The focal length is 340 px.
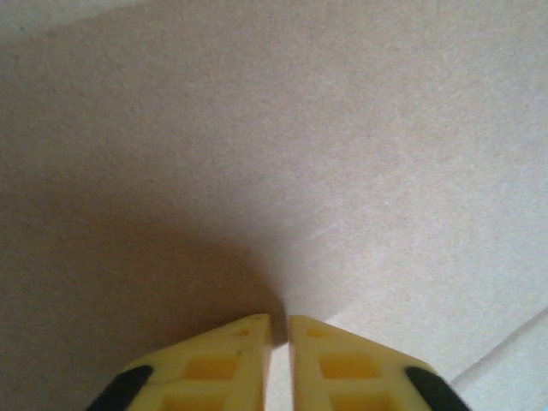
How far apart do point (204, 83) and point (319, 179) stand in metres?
0.036

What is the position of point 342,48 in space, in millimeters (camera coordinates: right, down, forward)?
(16, -37, 78)

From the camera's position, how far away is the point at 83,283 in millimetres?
72

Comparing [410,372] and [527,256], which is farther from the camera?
[527,256]

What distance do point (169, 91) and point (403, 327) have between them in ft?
0.356

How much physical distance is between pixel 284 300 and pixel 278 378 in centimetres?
2.9

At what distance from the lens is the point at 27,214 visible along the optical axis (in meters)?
0.064

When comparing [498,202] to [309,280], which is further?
[498,202]

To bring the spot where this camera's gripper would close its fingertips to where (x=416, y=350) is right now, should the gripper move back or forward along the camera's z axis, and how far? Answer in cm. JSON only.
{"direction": "forward", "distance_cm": 3.4}

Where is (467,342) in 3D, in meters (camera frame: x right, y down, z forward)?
(0.081, 0.057, 0.140)

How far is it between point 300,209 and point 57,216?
5.4cm

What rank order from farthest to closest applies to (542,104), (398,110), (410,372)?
(542,104) > (398,110) > (410,372)

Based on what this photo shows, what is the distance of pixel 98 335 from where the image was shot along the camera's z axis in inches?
3.03

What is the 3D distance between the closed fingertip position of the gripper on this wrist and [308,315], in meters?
0.011

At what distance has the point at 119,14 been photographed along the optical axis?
60 mm

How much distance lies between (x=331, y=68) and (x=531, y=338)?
0.557 ft

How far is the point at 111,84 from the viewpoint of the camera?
6.3 cm

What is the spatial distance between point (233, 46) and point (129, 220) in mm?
42

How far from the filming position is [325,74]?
0.079 m

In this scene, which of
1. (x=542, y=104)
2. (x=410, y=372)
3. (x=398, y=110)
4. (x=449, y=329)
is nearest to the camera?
(x=410, y=372)

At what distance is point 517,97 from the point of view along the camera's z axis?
10.6cm

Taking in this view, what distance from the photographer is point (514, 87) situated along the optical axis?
105 mm

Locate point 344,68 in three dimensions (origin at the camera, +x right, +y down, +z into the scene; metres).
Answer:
(0.017, -0.033, 0.080)

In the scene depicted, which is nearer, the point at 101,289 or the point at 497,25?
the point at 101,289

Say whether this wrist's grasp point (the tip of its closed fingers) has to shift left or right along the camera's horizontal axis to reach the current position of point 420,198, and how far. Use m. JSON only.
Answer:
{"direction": "right", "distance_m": 0.044}

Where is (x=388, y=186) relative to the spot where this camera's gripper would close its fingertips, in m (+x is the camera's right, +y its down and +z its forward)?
(0.032, -0.040, 0.003)

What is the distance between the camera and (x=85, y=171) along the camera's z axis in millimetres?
65
